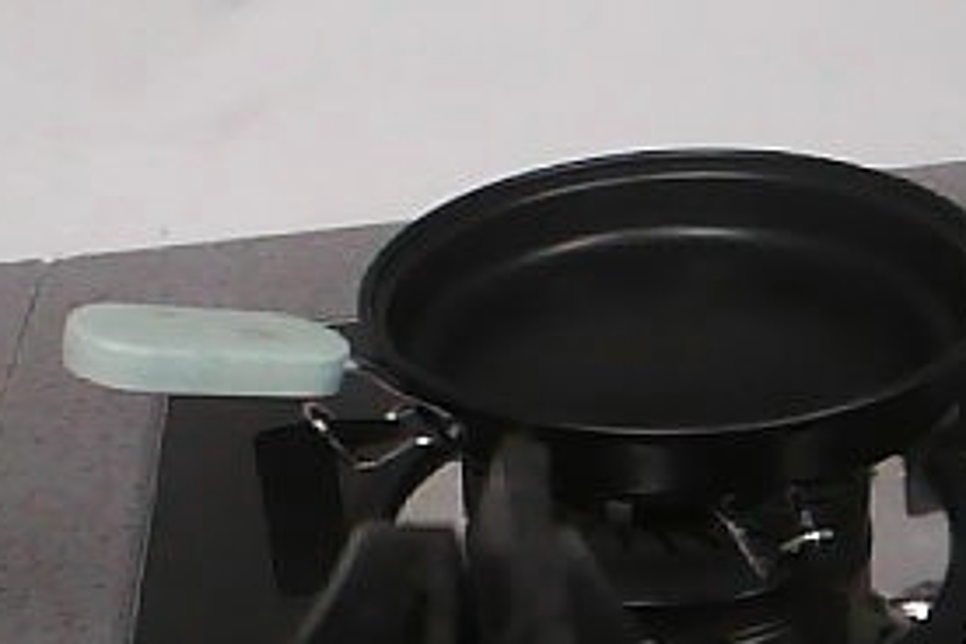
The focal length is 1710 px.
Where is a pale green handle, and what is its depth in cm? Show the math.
Location: (152, 351)
Edges: (64, 346), (347, 356)
Size in the image = √((347 − 64)² + (356 − 346)²) = 283 px
Physical size ≈ 6.2 cm
Depth = focal length × physical size ÷ size in the image = 1710 × 6.2 ÷ 283 = 37.5 cm
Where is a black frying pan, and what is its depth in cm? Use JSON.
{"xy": [705, 320], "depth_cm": 47.8}
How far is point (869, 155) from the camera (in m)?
0.74
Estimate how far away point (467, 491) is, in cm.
44.5
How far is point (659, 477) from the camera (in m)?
0.37
